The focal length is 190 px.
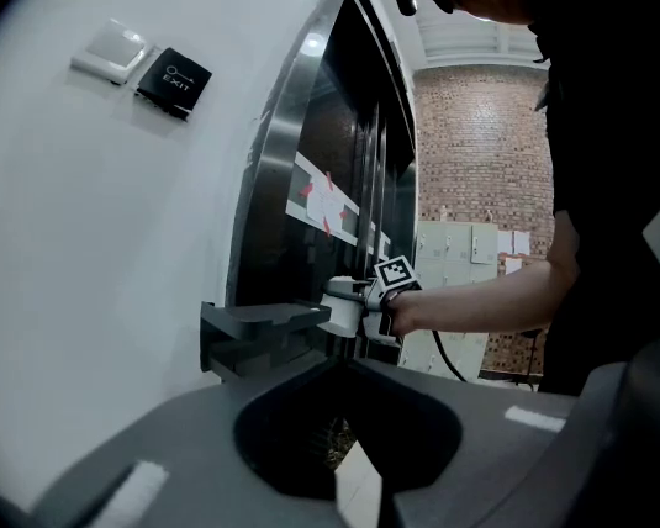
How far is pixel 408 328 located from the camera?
240mm

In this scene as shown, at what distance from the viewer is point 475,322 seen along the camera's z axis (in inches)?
7.81

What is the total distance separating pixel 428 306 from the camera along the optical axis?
22.8 cm

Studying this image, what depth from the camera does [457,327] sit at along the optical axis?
0.706 feet

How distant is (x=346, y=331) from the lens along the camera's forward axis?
250 millimetres
